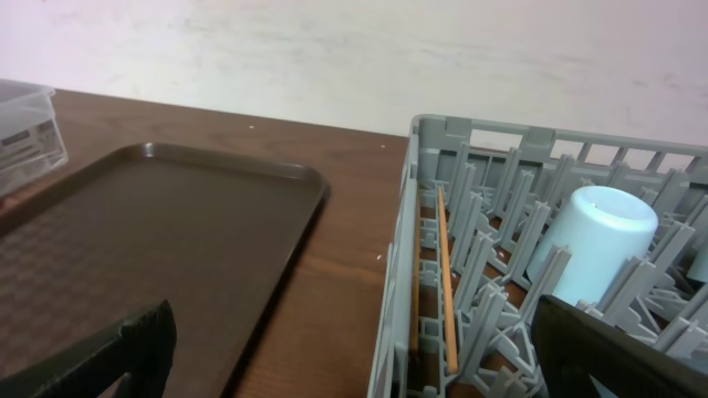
From the look of it, the spot at (622, 223) is 247 mm from the camera.
The offset in depth of the spot at (393, 167) relative to the chopsticks at (445, 275) is 207 mm.
Of the spot at (39, 238) and the spot at (246, 355), the camera is farther from the spot at (39, 238).
From the lens, the spot at (168, 86) is about 659 mm away.
